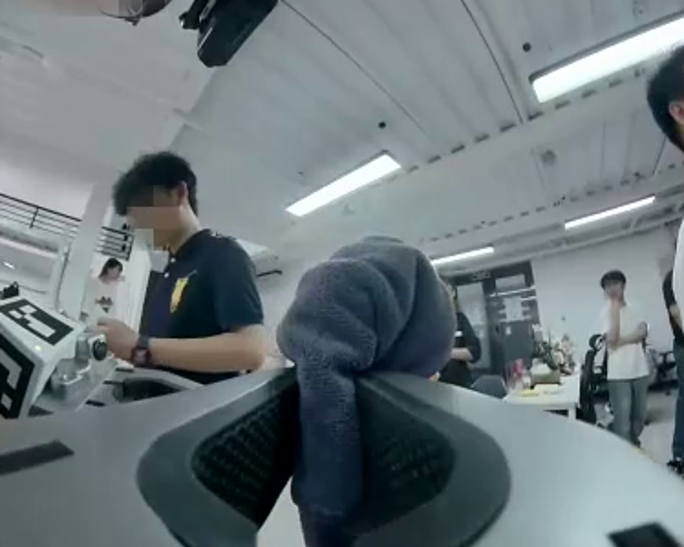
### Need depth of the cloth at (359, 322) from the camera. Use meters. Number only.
0.10

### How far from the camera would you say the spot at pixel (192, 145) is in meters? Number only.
2.19

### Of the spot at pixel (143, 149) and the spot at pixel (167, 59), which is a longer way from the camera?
spot at pixel (143, 149)

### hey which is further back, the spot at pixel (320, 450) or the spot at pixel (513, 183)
spot at pixel (513, 183)

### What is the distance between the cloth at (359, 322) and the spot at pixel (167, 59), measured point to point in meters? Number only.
2.18

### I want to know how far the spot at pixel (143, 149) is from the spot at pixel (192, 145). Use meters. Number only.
0.61

